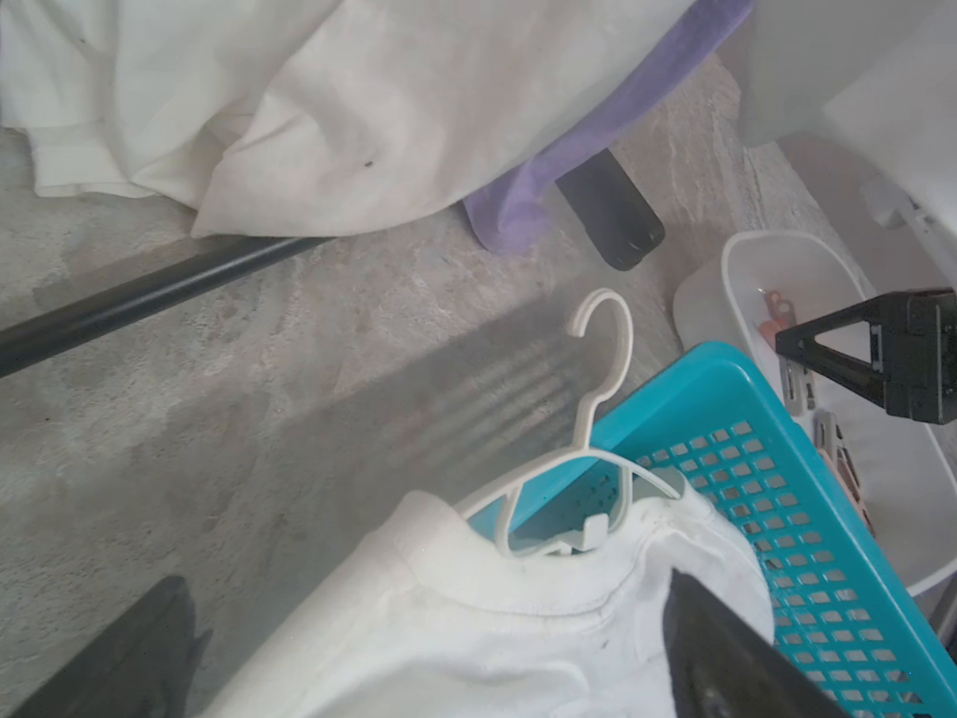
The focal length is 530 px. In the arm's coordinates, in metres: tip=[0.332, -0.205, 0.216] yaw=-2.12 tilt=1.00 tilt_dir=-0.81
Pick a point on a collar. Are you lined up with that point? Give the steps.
Collar: at (445, 552)
Spot straight below the gripper: (334, 590)
Error right in the picture ≈ 0.036 m
Error up in the picture ≈ 0.010 m
Picture right, in the arm's axes = (cos(yaw), sin(yaw)) = (cos(-2.12), sin(-2.12)) = (-0.522, -0.853)
Picture up, in the arm's axes = (-sin(yaw), cos(yaw)) = (0.853, -0.522)
Move = error right × picture right + error up × picture up = 0.036 × (-0.522, -0.853) + 0.010 × (0.853, -0.522) = (-0.010, -0.036) m
Target = tip + move = (0.332, -0.205) + (-0.010, -0.036) = (0.322, -0.241) m
Length of the move = √((-0.010)² + (-0.036)²) = 0.037 m
Lined up (within 0.02 m)? 0.037 ≥ 0.02, so no
